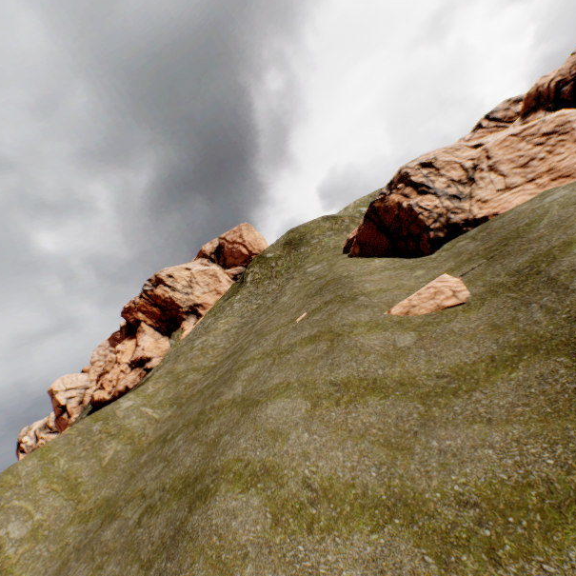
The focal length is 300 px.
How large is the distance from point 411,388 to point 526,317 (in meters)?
3.32

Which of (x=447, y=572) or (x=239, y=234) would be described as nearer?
(x=447, y=572)

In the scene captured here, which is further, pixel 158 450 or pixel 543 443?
pixel 158 450

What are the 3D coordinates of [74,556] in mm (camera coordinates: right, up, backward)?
(-7416, -9320, -10542)

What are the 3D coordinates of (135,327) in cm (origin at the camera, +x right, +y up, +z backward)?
(-2450, -641, -4859)

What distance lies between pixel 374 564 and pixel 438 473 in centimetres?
191

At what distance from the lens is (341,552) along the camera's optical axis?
5380mm

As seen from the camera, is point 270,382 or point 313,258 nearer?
point 270,382

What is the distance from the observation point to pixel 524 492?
472 centimetres

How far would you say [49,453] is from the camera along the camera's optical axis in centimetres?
1673

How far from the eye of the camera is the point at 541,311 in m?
7.40

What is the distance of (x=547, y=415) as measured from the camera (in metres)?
5.42

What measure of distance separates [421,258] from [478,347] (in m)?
9.77

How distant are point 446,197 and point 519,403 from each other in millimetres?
15082

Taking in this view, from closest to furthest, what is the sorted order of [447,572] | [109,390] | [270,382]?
[447,572]
[270,382]
[109,390]

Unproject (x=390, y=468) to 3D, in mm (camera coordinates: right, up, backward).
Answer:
(2144, -3784, -6439)

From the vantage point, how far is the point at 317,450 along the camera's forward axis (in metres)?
7.65

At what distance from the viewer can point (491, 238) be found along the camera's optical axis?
42.3ft

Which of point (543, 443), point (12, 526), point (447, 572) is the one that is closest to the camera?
point (447, 572)

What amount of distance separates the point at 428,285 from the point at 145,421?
17789 mm

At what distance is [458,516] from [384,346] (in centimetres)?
579

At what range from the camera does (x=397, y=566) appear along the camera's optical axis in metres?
4.84

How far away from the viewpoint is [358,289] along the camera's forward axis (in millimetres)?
15981
